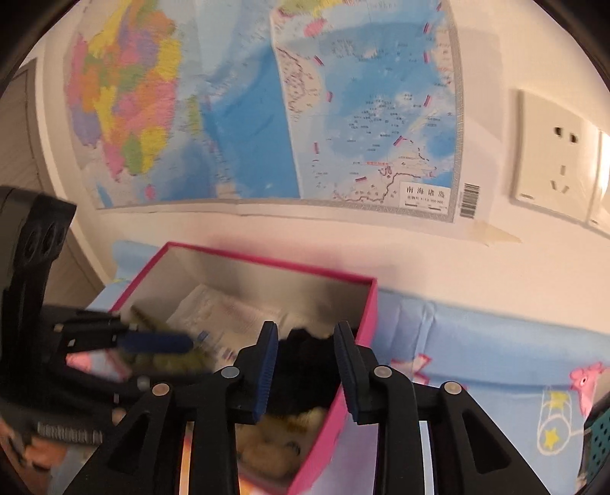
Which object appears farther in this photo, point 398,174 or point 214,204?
point 214,204

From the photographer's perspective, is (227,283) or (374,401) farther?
(227,283)

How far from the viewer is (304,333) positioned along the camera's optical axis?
0.762ft

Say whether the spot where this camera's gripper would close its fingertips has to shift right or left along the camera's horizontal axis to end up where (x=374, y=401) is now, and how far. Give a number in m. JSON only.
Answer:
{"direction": "right", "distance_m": 0.022}

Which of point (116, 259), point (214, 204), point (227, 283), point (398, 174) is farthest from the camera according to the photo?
point (116, 259)

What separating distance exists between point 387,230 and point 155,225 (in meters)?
0.390

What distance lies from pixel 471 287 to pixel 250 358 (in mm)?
202

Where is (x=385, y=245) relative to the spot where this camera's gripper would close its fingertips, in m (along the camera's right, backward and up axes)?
(0.069, -0.072, 0.057)

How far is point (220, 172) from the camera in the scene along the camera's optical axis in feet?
0.727

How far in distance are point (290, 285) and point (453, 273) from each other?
0.157 meters

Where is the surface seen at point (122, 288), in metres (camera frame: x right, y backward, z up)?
(-0.415, -0.410, -0.046)

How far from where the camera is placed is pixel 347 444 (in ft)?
0.554

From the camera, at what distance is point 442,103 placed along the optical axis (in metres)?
0.107

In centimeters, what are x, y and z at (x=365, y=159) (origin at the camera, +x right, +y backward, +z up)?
(4.4, -15.9, 8.2)

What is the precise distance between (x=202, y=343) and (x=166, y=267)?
0.122 meters

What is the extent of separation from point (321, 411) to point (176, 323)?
22.3cm

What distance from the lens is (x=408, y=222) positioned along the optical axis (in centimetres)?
17.7

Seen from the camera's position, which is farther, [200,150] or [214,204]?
[214,204]

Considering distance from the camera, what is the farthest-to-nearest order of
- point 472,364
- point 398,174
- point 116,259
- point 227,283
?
point 116,259, point 227,283, point 472,364, point 398,174

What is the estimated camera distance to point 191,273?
1.058 ft

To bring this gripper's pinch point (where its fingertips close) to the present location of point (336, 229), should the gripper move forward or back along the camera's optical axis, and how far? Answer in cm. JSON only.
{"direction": "forward", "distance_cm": 8.4}

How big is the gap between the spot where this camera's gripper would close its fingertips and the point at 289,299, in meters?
0.123

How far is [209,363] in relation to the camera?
0.761ft

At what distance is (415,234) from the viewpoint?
181 mm

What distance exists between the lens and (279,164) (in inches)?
7.54

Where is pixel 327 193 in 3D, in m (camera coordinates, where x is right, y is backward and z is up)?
(0.017, -0.192, 0.063)

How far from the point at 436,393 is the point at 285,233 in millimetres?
208
